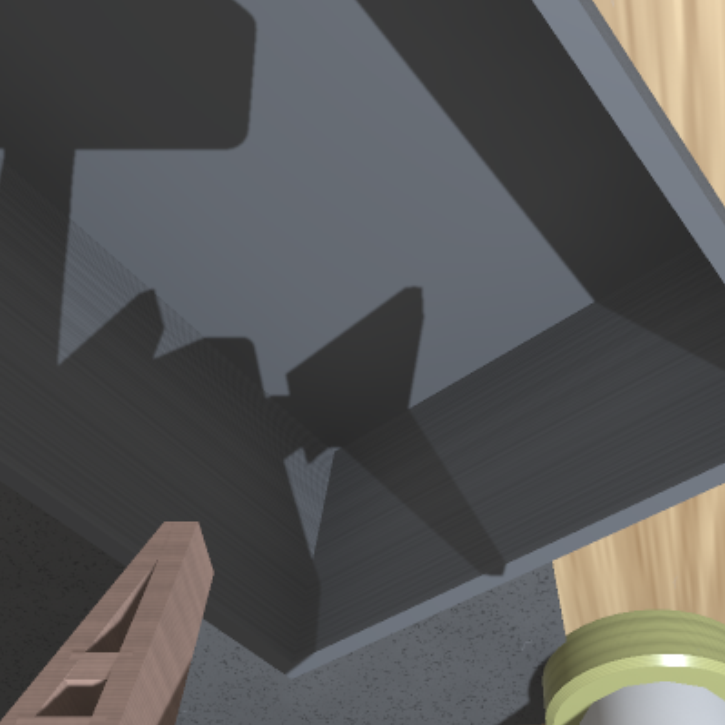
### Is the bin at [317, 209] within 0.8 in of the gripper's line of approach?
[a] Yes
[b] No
b

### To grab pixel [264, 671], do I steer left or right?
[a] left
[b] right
a

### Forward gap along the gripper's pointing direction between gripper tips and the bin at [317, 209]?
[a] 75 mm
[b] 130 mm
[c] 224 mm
b

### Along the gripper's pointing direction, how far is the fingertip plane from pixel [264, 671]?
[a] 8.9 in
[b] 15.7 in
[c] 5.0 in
c

